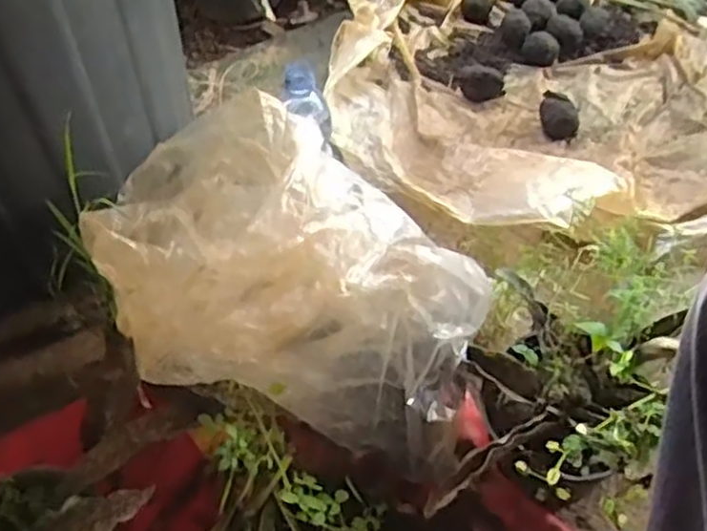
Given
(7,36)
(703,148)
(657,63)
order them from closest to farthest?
(7,36) < (703,148) < (657,63)

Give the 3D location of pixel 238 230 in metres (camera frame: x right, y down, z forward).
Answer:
(-0.108, -0.033, 0.697)

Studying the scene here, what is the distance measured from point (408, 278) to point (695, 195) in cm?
53.0

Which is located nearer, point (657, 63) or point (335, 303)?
point (335, 303)

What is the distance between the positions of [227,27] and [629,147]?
0.680 m

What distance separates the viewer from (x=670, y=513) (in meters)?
0.483

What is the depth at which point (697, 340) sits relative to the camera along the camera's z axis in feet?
1.438

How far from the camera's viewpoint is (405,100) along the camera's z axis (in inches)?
42.52

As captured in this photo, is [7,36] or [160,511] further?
[160,511]

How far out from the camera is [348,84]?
3.615 feet

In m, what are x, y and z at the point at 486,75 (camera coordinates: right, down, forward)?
(0.190, -0.271, 1.056)

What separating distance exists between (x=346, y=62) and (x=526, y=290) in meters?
0.539

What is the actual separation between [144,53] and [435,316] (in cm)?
36.9

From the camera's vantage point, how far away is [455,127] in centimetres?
104.7

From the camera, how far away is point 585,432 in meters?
0.570

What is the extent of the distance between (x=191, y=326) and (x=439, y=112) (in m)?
0.606

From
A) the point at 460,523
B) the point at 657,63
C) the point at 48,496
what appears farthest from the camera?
the point at 657,63

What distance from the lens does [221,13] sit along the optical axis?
125.7 centimetres

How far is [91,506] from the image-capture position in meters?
0.568

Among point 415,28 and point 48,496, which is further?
point 415,28

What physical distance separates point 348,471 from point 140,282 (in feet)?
0.933

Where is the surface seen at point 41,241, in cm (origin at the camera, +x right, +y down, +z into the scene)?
(-29.0, -2.3, 69.7)

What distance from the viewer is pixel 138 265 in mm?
593
